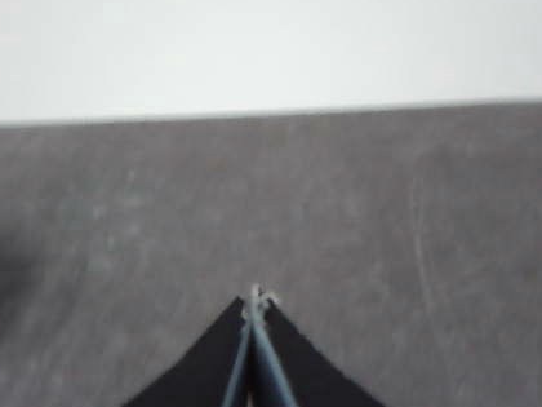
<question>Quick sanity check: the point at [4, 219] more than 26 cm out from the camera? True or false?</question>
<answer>True.</answer>
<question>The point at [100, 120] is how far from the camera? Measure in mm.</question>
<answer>755 mm.</answer>
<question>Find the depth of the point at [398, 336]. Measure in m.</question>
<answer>0.360 m.</answer>
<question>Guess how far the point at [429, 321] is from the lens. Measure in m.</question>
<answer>0.372 m.</answer>
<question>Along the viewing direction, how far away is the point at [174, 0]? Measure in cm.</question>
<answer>69.5 cm.</answer>
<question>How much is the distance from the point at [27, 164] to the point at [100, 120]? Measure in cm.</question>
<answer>15.3 cm.</answer>
